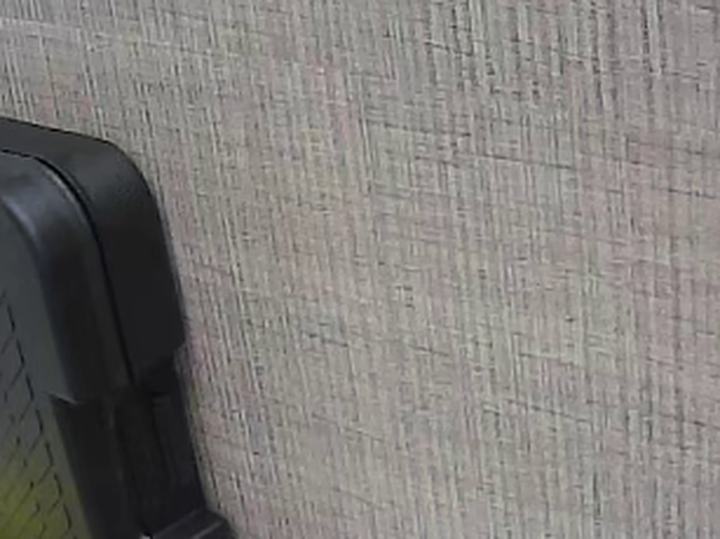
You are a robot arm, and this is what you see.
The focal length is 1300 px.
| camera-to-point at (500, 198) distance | 13.0 centimetres |
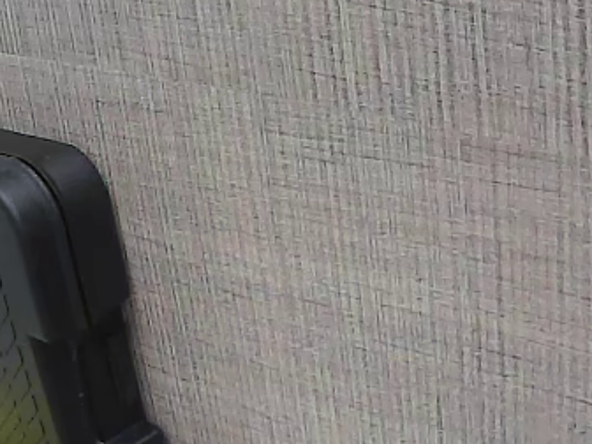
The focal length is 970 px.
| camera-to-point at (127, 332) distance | 18.0 centimetres |
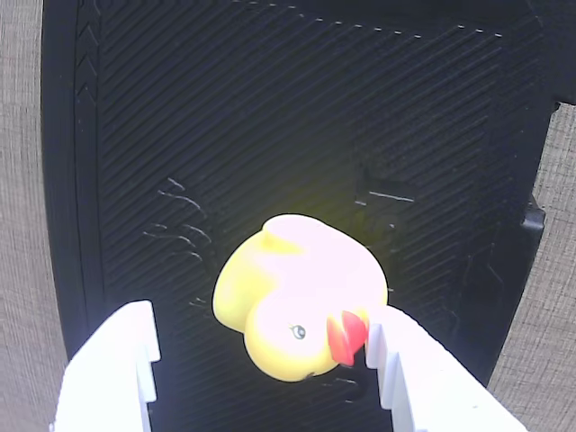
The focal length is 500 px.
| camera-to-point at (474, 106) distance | 10.8 centimetres |
